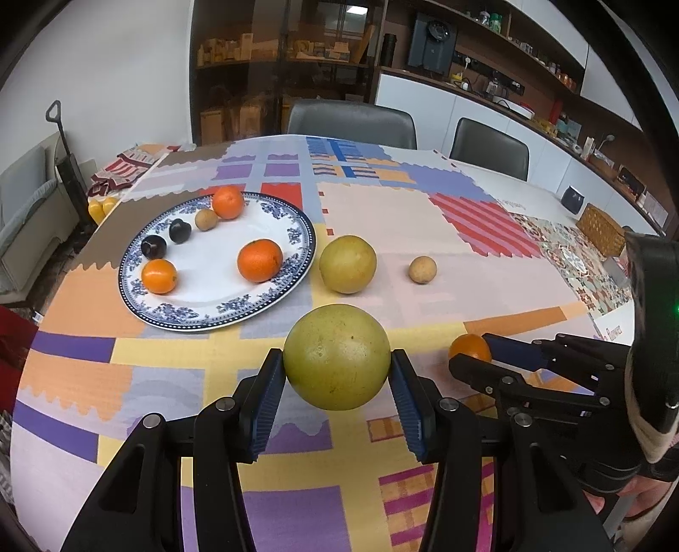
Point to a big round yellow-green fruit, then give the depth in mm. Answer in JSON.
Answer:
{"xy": [337, 356], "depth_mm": 91}

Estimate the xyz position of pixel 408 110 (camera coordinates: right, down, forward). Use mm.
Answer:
(324, -799, 940)

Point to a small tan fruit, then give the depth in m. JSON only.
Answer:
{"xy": [422, 269], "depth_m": 0.243}

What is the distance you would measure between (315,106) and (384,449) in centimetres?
71.9

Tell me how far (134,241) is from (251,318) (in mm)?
187

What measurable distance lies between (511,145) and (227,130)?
1.291 m

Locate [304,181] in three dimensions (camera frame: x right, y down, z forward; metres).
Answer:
(-0.050, -0.170, 0.388)

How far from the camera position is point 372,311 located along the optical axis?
0.225 m

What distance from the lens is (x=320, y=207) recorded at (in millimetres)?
335

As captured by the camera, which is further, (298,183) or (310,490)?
(298,183)

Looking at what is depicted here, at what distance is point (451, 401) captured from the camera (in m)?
0.076

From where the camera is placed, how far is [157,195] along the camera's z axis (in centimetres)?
33.4

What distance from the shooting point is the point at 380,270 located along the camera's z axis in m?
0.263

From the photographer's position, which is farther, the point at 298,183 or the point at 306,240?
the point at 298,183

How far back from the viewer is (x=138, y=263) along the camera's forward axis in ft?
0.713

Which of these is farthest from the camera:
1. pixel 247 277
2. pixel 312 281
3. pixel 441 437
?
pixel 312 281

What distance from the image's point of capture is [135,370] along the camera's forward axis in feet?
0.501

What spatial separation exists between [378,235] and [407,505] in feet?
0.904

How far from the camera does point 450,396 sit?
6.94 inches
